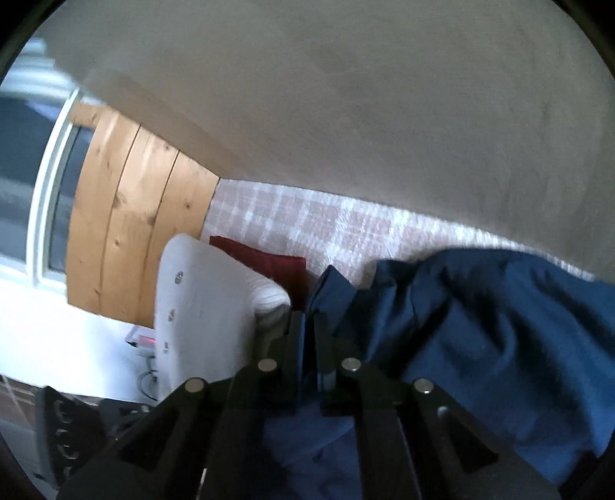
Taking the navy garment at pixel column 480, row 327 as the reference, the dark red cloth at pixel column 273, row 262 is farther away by 9.8 cm.
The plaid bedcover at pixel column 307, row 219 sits 21.7 cm from the camera.
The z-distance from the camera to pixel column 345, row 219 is 18.9 cm.
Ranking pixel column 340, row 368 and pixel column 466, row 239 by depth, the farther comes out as pixel column 466, row 239.
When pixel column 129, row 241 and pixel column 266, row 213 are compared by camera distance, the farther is pixel column 129, row 241.
